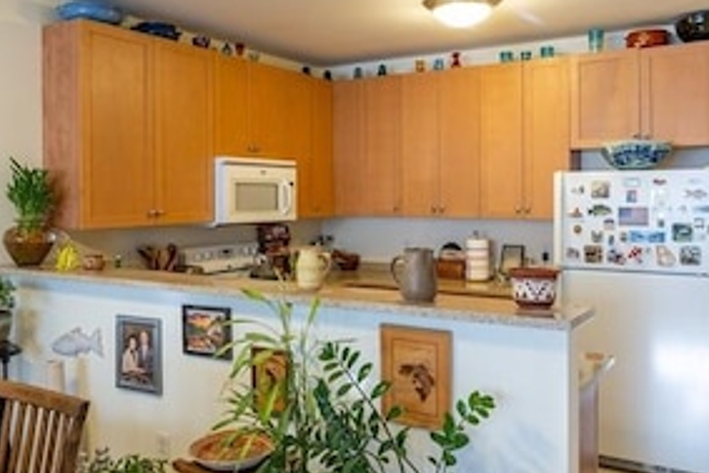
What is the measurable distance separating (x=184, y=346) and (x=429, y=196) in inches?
95.6

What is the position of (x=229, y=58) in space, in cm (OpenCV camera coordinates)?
(-76, -108, 407)

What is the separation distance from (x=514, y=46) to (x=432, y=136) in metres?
0.81

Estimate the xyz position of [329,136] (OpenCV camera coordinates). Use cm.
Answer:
(-20, -75, 501)

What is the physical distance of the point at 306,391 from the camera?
2.21m

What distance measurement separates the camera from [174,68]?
145 inches

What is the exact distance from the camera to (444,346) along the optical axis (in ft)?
6.74

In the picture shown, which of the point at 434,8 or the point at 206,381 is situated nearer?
the point at 206,381

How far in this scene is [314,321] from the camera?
231cm

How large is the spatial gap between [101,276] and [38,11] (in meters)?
1.46

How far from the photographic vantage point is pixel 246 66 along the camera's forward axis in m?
4.20

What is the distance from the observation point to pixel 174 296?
2.70 metres

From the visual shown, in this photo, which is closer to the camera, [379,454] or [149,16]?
[379,454]

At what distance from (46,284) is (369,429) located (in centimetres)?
190

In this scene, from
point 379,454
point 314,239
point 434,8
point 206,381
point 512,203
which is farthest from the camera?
point 314,239

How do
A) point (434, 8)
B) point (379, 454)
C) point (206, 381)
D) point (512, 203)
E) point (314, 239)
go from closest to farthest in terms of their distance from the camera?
point (379, 454) → point (206, 381) → point (434, 8) → point (512, 203) → point (314, 239)

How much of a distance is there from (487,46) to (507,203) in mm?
1112

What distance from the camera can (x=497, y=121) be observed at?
14.4 ft

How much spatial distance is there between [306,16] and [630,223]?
2.08 metres

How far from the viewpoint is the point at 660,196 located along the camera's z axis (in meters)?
3.57

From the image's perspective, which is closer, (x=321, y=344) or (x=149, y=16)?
(x=321, y=344)

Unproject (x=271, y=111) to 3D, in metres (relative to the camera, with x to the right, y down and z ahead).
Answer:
(-0.55, -0.82, 4.42)

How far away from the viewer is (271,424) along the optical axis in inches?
78.0
